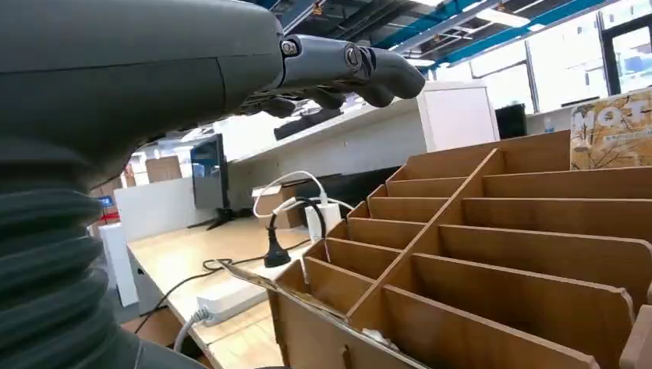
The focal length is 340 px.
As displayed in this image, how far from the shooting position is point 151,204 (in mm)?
1420

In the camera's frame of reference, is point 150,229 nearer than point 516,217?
No

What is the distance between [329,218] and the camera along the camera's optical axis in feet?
1.583

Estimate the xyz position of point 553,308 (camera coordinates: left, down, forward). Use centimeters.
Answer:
(-8.4, 4.6, 12.0)

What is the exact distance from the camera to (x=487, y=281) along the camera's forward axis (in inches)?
5.59

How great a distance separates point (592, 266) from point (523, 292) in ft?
0.091

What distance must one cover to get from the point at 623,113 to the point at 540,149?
46 mm

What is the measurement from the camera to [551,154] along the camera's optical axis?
19.8 cm

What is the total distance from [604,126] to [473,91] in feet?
1.598

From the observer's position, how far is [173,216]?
145.5 cm

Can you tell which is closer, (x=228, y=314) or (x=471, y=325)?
(x=471, y=325)

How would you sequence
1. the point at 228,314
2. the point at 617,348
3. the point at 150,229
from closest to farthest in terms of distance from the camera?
the point at 617,348
the point at 228,314
the point at 150,229

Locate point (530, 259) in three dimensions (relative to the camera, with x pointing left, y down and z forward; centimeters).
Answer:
(-9.2, 3.4, 14.6)

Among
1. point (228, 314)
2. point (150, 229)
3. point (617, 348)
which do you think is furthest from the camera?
point (150, 229)

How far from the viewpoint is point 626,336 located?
0.101 meters

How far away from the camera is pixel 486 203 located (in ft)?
0.615

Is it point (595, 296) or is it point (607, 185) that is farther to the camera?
point (607, 185)

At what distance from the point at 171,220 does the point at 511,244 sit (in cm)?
150.4

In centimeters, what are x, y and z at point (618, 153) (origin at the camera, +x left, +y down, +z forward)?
(-14.7, -1.6, 16.3)

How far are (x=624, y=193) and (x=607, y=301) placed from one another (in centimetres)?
7.0

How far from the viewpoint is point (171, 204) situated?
1.457 m

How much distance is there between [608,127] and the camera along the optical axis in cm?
16.8
